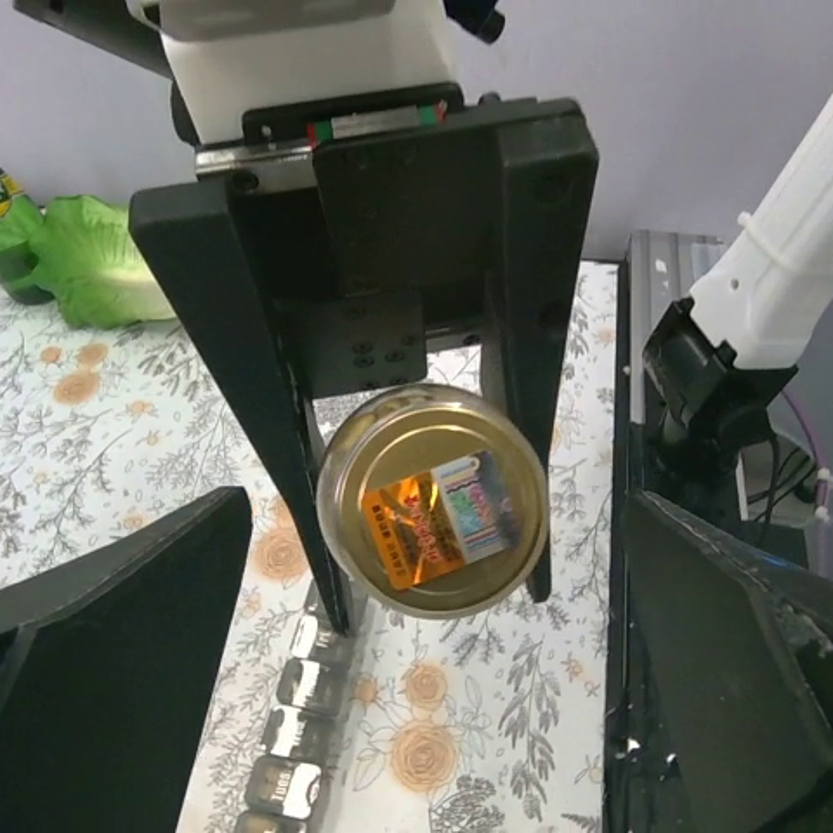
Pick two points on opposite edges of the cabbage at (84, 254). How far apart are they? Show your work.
Real span ≈ 11.7 cm
Edge pixels: (59, 199), (117, 325)
Span in pixels = sqrt((117 - 59)^2 + (325 - 199)^2) = 139 px
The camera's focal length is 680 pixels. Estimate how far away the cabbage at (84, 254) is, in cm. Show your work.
Depth = focal length * real span / span in pixels = 680 * 11.7 / 139 = 57.2 cm
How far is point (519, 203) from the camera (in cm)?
14.7
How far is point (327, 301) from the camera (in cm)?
18.5
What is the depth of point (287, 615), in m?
0.467
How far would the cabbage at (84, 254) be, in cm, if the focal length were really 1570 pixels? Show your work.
Depth = focal length * real span / span in pixels = 1570 * 11.7 / 139 = 132.2 cm
